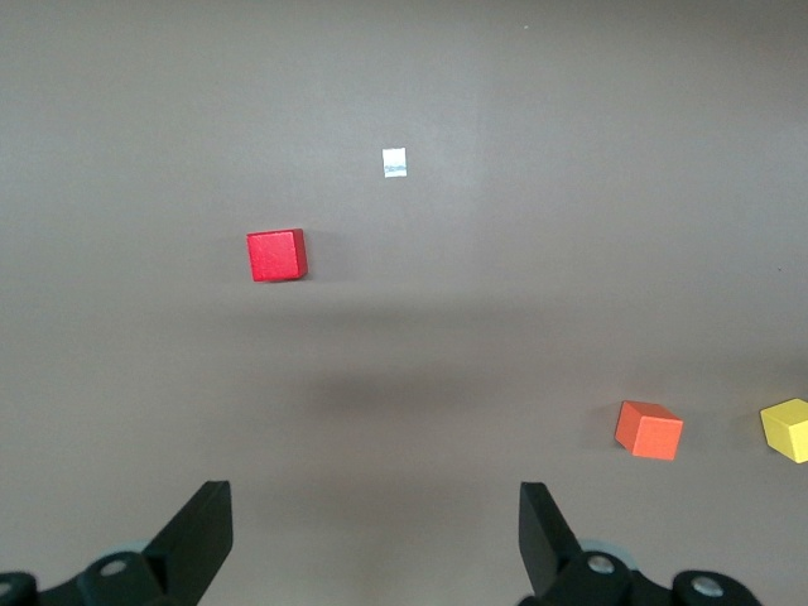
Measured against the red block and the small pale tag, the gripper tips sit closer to the red block.
